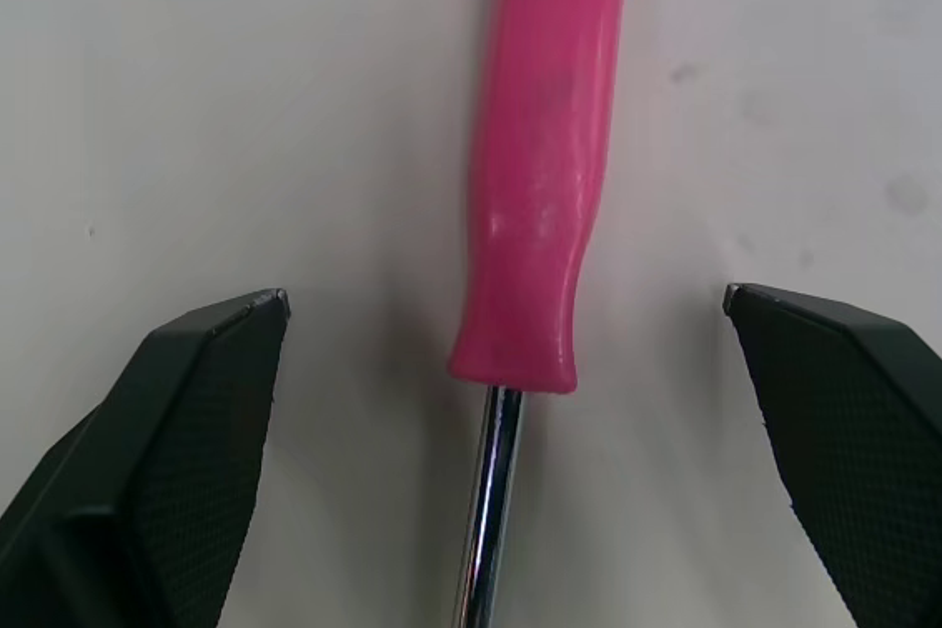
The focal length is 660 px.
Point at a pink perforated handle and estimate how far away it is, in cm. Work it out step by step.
Position in the image: (538, 157)
Edge pixels: (481, 107), (608, 123)
Apparent size = √((608 - 481)² + (123 - 107)²) = 128 px
Real size ≈ 1.9 cm
Distance from the camera = focal length × real size / apparent size = 660 × 1.9 / 128 = 9.8 cm
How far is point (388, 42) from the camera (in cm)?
11.1
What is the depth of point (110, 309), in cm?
10.4
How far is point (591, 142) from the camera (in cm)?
9.8
